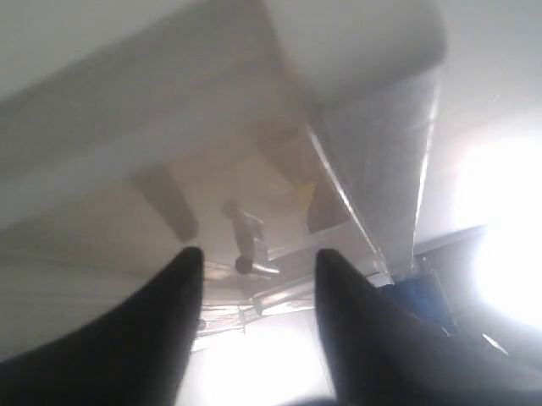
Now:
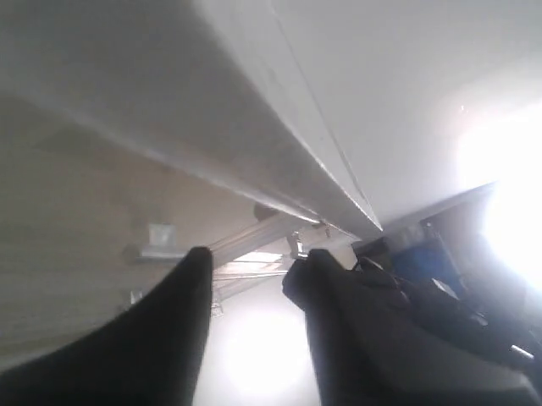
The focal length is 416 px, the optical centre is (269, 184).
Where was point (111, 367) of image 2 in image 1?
on the gripper
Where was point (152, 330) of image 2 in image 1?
on the gripper
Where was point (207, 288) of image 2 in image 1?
on the gripper
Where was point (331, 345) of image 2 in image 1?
on the gripper
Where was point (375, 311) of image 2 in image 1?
on the gripper
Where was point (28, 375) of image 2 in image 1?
on the gripper
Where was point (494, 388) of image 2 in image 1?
on the gripper
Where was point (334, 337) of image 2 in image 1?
on the gripper
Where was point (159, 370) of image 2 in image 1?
on the gripper
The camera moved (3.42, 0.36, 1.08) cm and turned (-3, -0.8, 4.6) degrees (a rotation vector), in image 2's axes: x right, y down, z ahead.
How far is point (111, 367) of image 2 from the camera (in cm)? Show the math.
Match in image 1: it moves with the camera, so can't triangulate
Depth by eye ≈ 5.8 cm
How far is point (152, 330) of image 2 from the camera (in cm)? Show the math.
Match in image 1: it moves with the camera, so can't triangulate
Depth by eye ≈ 7.2 cm
